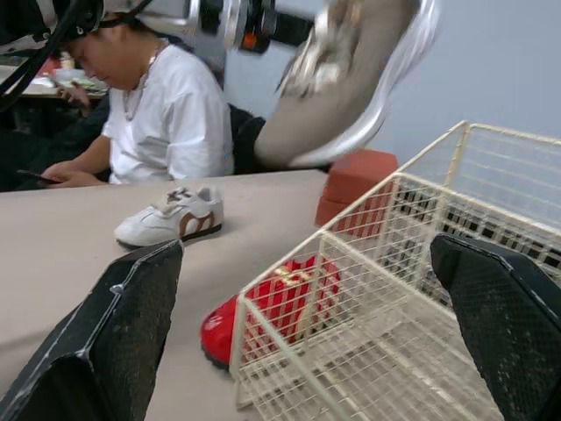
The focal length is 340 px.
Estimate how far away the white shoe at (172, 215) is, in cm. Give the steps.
Real size ~ 13.3 cm
Opposite edges: (122, 223), (222, 208)
Size in pixels = sqrt((222 - 122)**2 + (223 - 208)**2) = 101 px
Depth = focal length * real size / size in pixels = 340 * 13.3 / 101 = 44.8 cm
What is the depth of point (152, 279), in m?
0.078
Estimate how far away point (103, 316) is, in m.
0.061
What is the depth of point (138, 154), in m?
0.896
